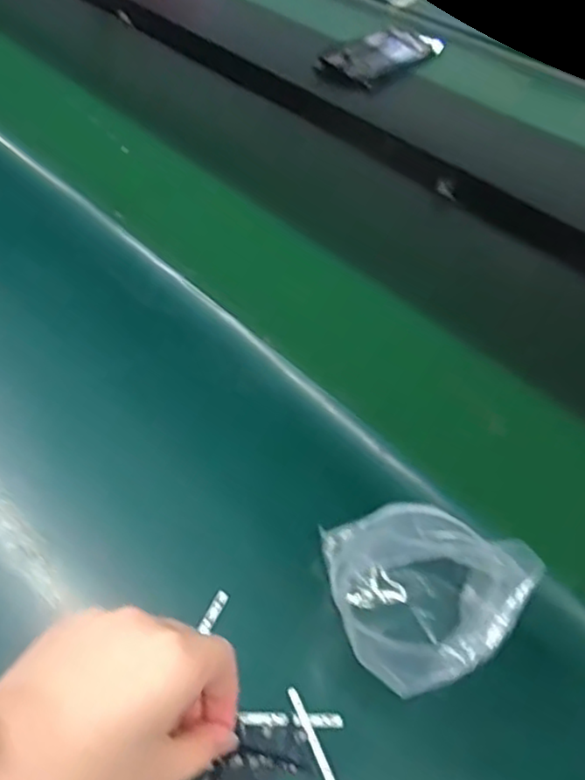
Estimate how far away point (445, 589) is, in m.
0.31
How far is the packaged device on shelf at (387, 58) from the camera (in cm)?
87.5
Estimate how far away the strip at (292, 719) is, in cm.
34.1
